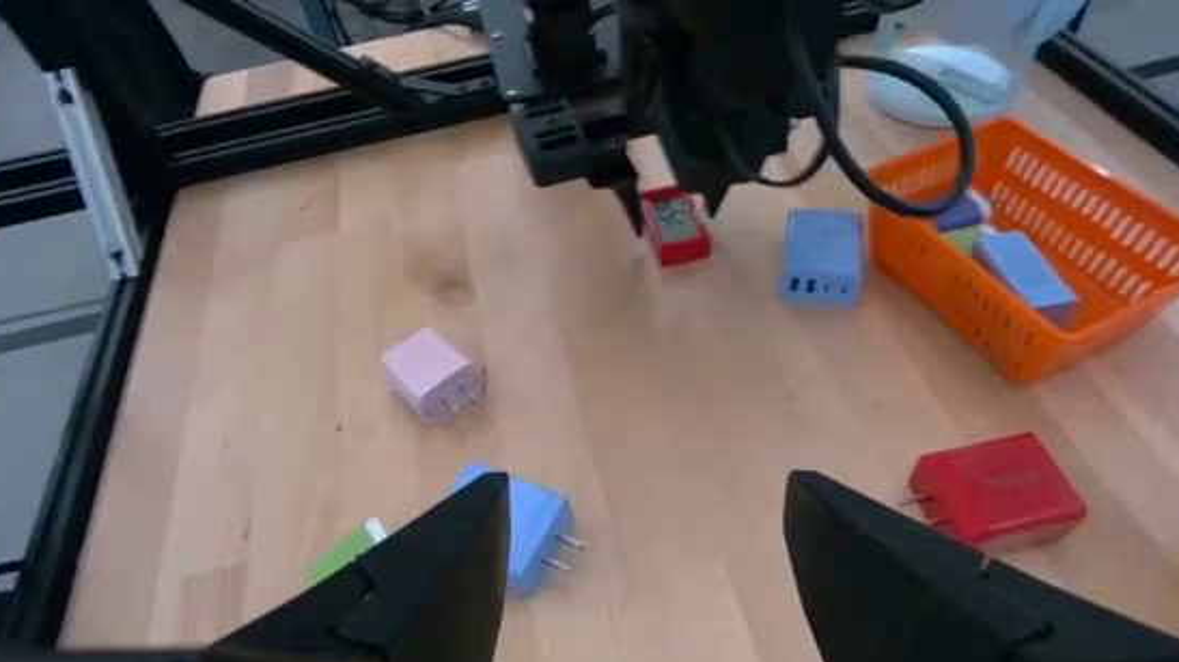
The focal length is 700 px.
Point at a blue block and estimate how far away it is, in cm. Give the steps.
Pixel: (822, 255)
Edges: (783, 256), (865, 256)
Size in pixels = 865 - 783 = 82 px
Real size ~ 4.7 cm
Depth = focal length * real size / size in pixels = 700 * 4.7 / 82 = 40.1 cm
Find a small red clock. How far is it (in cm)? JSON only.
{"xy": [673, 227], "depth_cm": 46.6}
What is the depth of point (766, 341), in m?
0.41
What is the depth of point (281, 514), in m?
0.38
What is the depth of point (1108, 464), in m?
0.34
